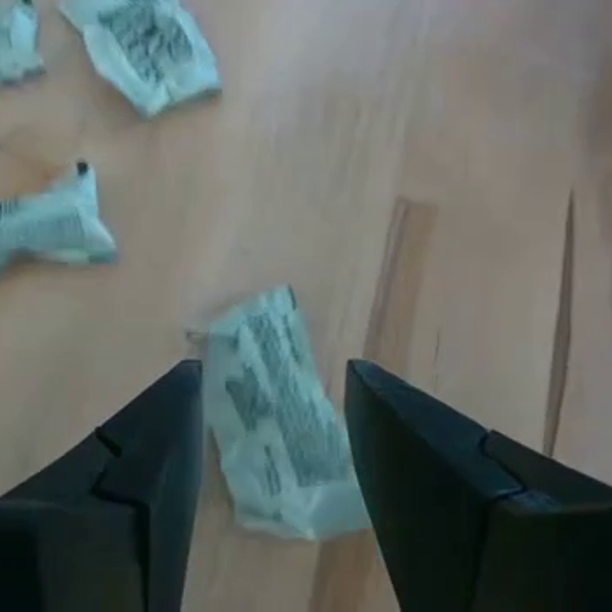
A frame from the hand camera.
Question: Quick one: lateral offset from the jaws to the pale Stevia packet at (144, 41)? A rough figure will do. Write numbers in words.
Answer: four centimetres to the left

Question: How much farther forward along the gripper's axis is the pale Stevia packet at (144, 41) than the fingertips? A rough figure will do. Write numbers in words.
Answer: eight centimetres

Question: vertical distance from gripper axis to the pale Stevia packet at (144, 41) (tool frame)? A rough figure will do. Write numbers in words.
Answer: seven centimetres up

